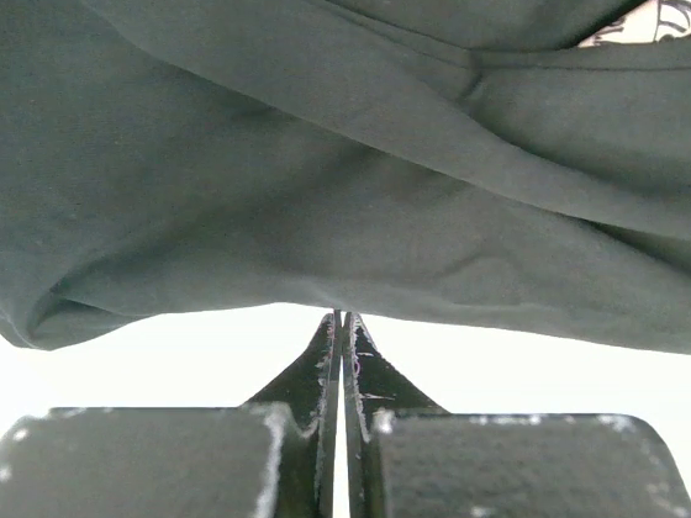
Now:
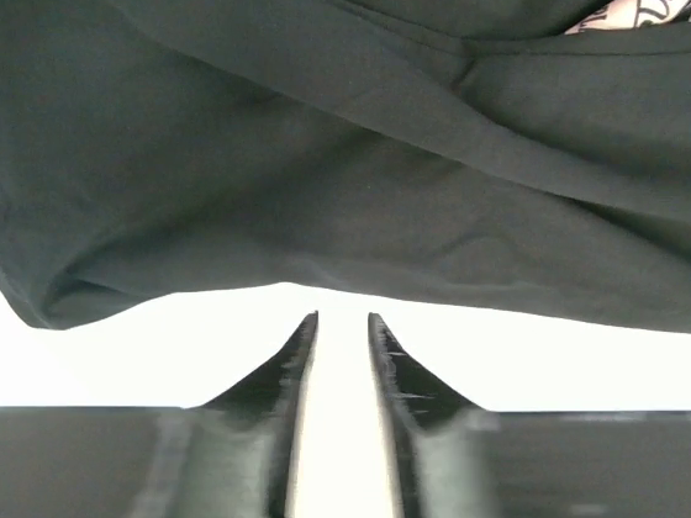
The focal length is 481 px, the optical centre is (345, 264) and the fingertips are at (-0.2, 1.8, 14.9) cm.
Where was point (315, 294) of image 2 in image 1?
[315, 313]
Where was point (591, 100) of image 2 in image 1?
[605, 117]
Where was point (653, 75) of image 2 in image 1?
[669, 91]
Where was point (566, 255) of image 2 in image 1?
[576, 277]
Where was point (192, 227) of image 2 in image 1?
[184, 246]
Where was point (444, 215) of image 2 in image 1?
[449, 235]
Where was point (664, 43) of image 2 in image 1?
[682, 58]
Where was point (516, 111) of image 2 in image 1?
[526, 128]
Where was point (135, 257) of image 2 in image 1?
[123, 277]
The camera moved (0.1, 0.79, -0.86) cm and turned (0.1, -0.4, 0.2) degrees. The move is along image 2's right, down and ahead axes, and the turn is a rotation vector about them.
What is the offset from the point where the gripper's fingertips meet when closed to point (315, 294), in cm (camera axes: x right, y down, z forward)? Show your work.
Match in image 1: (315, 313)
Lens distortion: small
Corrected for the turn = (315, 313) rotated by (-0.1, 0.4, -0.2) degrees = (319, 314)
Parallax in y = 314 - 294 = 20 px
Pixels from centre = 314 - 264 = 50 px
Depth = (focal length · move down - pixels from centre · move ahead) / parallax = (481 · 0.79 - 50 · (-0.86)) / 20 = (379.99 - (-43)) / 20 = 422.99 / 20 = 21.1 cm
Right of the camera = (x - centre x) · depth / focal length = (315 - 345) · 21.1 / 481 = -1.3 cm
Down from the camera = (y - centre y) · depth / focal length = (294 - 264) · 21.1 / 481 = 1.3 cm
From the fingertips = (right, down, depth) - fingertips = (-1.3, 1.3, 21.1) - (-0.2, 1.8, 14.9) = (-1.1, -0.5, 6.2) cm
Between the fingers? no
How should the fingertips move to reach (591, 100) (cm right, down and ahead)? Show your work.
Match in image 1: (605, 117)
Lens distortion: small
Corrected for the turn = (605, 117) rotated by (-0.1, 0.4, -0.2) degrees = (609, 116)
Parallax in x = 609 - 591 = 18 px
Pixels from centre = 609 - 345 = 264 px
Depth = (focal length · move right - pixels from centre · move ahead) / parallax = (481 · 0.1 - 264 · (-0.86)) / 18 = (48.1 - (-227.04)) / 18 = 275.14 / 18 = 15.3 cm
Right of the camera = (x - centre x) · depth / focal length = (591 - 345) · 15.3 / 481 = 7.8 cm
Down from the camera = (y - centre y) · depth / focal length = (100 - 264) · 15.3 / 481 = -5.2 cm
From the fingertips = (right, down, depth) - fingertips = (7.8, -5.2, 15.3) - (-0.2, 1.8, 14.9) = (8.0, -7.0, 0.4) cm
Between the fingers? no
